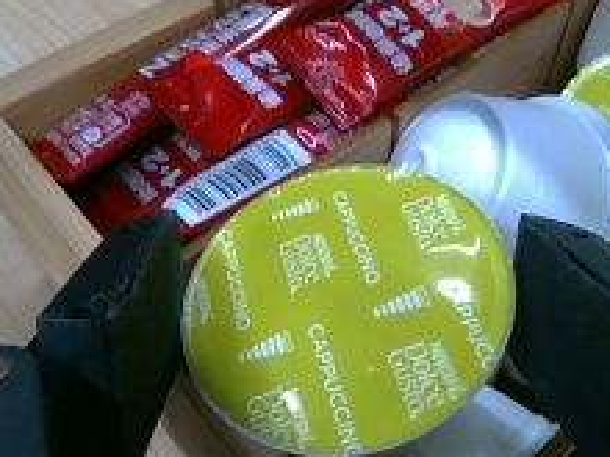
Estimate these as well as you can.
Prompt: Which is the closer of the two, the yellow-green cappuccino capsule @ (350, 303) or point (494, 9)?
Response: The yellow-green cappuccino capsule @ (350, 303)

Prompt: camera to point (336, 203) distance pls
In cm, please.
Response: 9.0 cm

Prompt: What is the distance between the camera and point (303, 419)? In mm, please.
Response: 73 mm

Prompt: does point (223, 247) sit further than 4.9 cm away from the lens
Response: Yep

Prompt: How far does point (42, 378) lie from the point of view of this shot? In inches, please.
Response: 2.6 in

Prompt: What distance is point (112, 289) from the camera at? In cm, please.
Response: 7.3 cm

